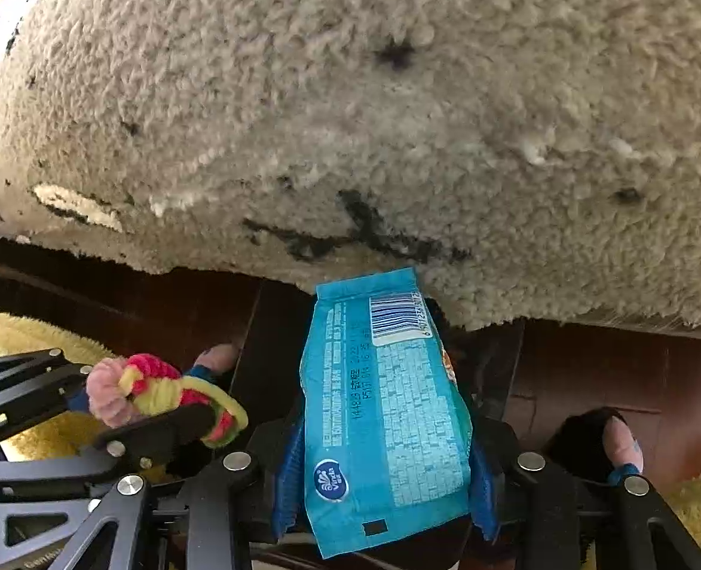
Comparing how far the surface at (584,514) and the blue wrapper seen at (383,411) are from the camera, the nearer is the surface at (584,514).
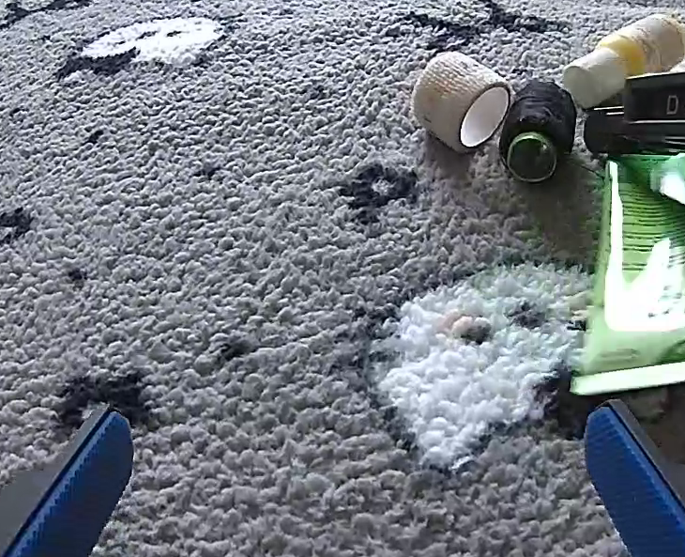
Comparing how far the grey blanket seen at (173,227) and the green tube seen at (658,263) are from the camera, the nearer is the green tube.
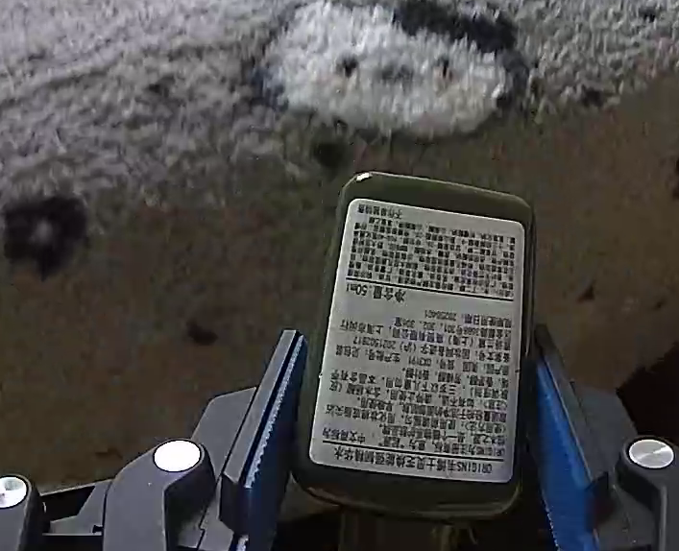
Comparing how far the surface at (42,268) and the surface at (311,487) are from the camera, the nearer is the surface at (311,487).
